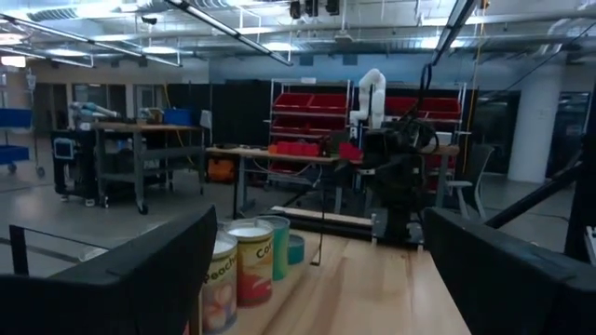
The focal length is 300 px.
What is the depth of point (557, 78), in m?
4.231
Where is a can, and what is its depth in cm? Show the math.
Location: (251, 231)
Endpoints: (247, 219), (259, 303)
Size in pixels = √((259 − 247)² + (303 − 219)²) = 85 px
Real size ≈ 11.2 cm
Distance from the camera = focal length × real size / size in pixels = 300 × 11.2 / 85 = 39.5 cm
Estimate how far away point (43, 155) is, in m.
4.481
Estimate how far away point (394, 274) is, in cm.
58.3
